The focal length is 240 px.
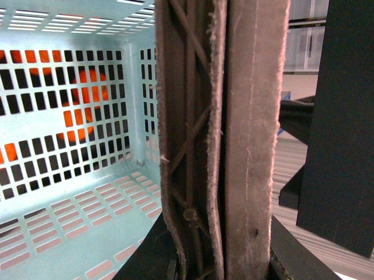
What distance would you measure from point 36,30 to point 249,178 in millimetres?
293

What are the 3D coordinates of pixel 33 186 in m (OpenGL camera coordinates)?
(-0.199, -0.060, -0.306)

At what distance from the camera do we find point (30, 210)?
1.012 feet

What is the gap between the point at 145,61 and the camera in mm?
335

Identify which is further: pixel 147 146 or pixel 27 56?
pixel 147 146

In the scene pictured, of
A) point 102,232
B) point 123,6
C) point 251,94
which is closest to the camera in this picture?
point 251,94

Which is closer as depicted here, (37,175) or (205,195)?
(205,195)

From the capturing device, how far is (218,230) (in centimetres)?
7.0

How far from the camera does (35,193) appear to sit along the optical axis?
309 mm

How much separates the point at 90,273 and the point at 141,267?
0.208 meters

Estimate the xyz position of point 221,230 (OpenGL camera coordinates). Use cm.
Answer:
(1.0, -2.8, -7.3)

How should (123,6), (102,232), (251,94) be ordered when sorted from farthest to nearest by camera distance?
1. (102,232)
2. (123,6)
3. (251,94)

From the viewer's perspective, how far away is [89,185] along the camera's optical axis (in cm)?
36.0

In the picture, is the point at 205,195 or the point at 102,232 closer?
the point at 205,195

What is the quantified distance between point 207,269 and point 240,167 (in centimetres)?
3.4

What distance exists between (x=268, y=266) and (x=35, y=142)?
313 millimetres

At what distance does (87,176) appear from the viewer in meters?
0.355

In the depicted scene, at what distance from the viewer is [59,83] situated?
11.77 inches

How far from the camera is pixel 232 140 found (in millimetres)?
74

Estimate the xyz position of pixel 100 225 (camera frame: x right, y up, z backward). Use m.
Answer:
(-0.106, -0.105, -0.290)

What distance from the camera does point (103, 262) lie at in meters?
0.242

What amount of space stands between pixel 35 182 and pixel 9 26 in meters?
0.183

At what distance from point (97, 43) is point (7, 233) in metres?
0.256
